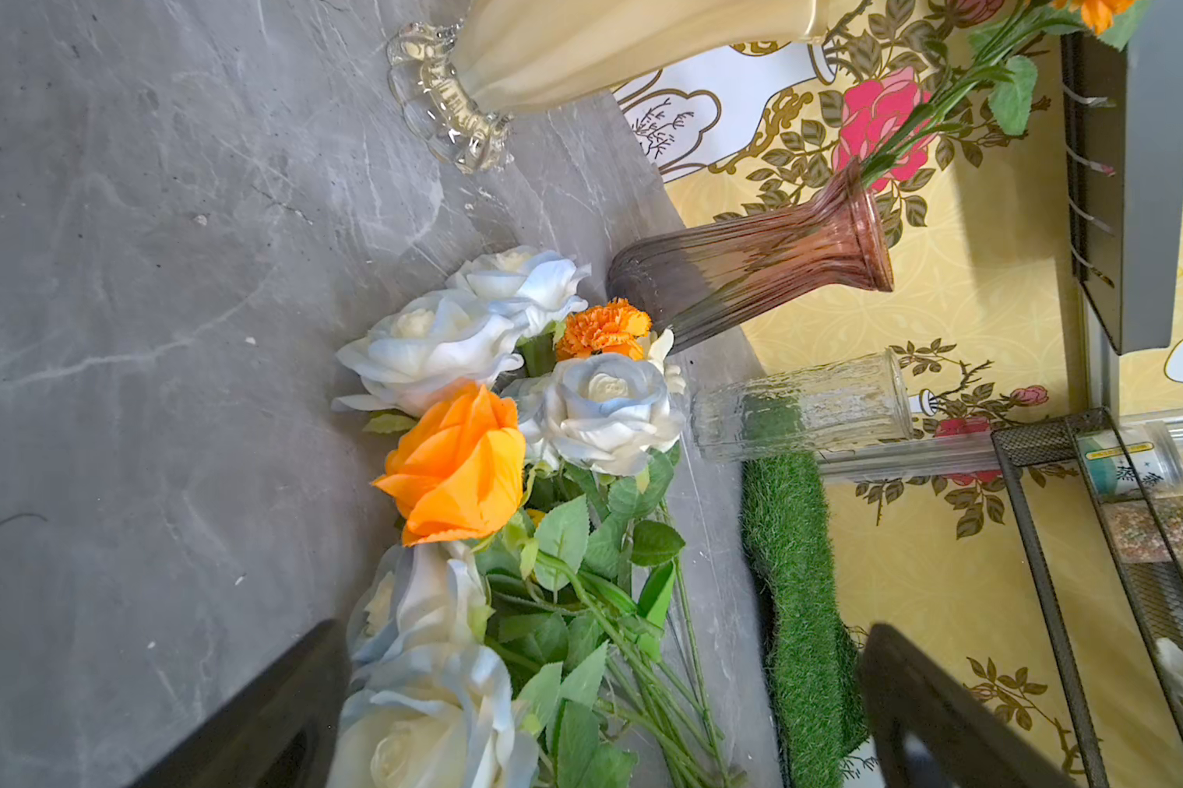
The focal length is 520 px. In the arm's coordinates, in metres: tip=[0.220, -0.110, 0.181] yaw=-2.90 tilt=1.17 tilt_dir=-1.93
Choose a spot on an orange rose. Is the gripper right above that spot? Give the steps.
Orange rose: pixel (454, 469)
Spot straight below the gripper: (210, 619)
Offset right in the picture ~ 0.044 m
Offset up in the picture ~ 0.051 m
Picture right, in the arm's axes = (cos(yaw), sin(yaw)) = (cos(-2.90), sin(-2.90)) = (-0.971, -0.239)
Picture up, in the arm's axes = (-sin(yaw), cos(yaw)) = (0.239, -0.971)
Move = offset right * picture right + offset up * picture up = 0.044 * (-0.971, -0.239) + 0.051 * (0.239, -0.971) = (-0.031, -0.060) m
Goal = tip + move = (0.220, -0.110) + (-0.031, -0.060) = (0.189, -0.170) m
Length of the move = sqrt((-0.031)**2 + (-0.060)**2) = 0.068 m
Lined up (within 0.02 m)? 0.068 >= 0.02, so no
